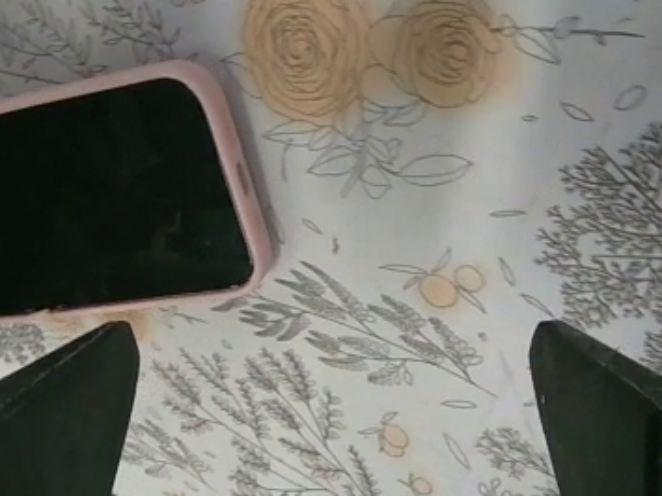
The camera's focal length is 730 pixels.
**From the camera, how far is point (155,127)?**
8.3 inches

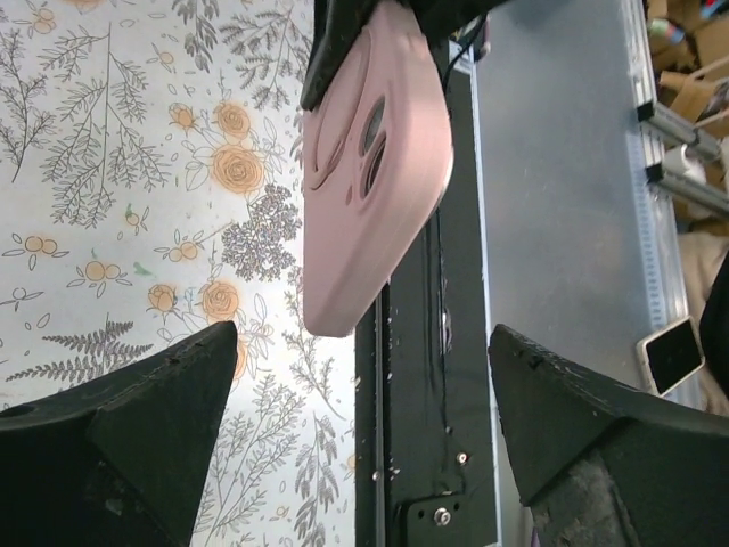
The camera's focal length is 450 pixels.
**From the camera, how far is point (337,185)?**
5.2 inches

